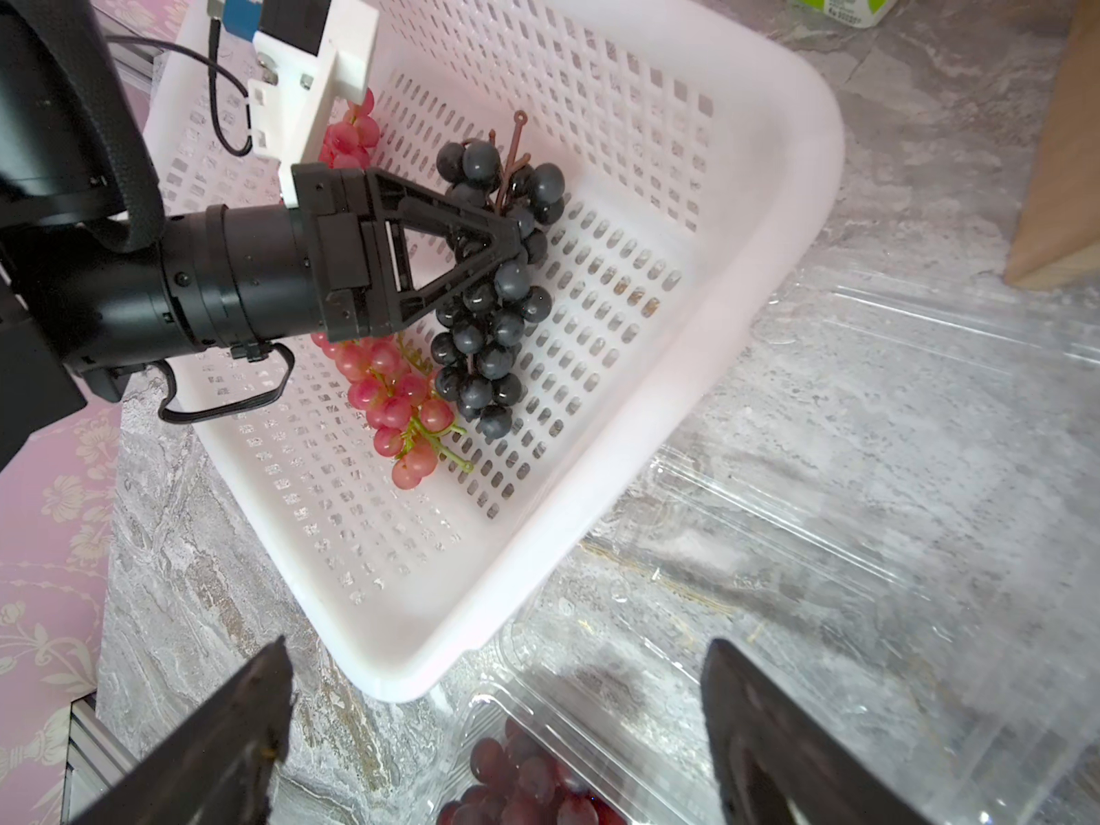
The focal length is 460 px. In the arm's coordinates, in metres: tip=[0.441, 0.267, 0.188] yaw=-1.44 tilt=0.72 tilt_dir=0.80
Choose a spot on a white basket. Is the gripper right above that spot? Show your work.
White basket: at (687, 122)
Spot straight below the gripper: (647, 532)
Error right in the image ~ 0.033 m
Error up in the image ~ 0.153 m
Image right, in the arm's axes = (cos(yaw), sin(yaw)) = (cos(-1.44), sin(-1.44)) = (0.130, -0.991)
Image up, in the arm's axes = (-sin(yaw), cos(yaw)) = (0.991, 0.130)
Move = error right * image right + error up * image up = 0.033 * (0.130, -0.991) + 0.153 * (0.991, 0.130) = (0.156, -0.013) m
Goal = tip + move = (0.441, 0.267) + (0.156, -0.013) = (0.597, 0.254) m
Length of the move = sqrt(0.156**2 + (-0.013)**2) = 0.157 m
Lined up (within 0.02 m)? 0.157 >= 0.02, so no
